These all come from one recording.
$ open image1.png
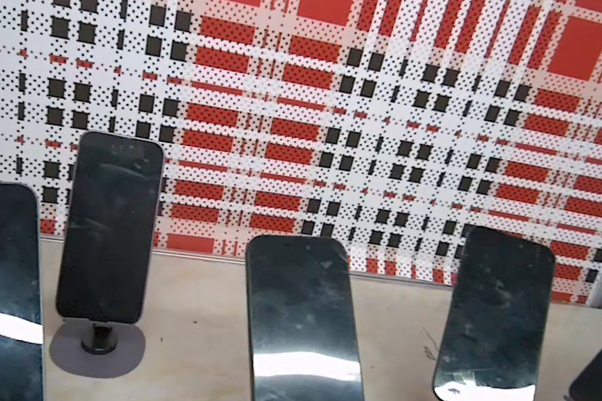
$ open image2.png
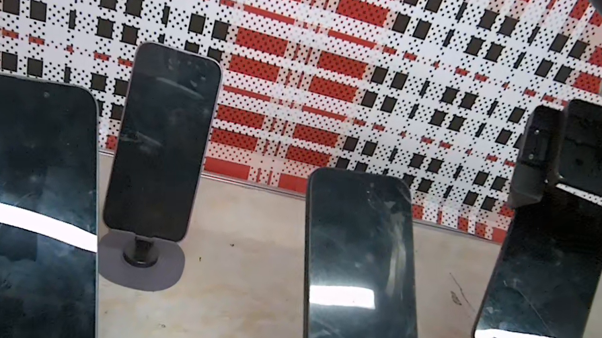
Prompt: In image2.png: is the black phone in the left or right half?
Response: left

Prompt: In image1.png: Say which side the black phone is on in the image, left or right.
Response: left

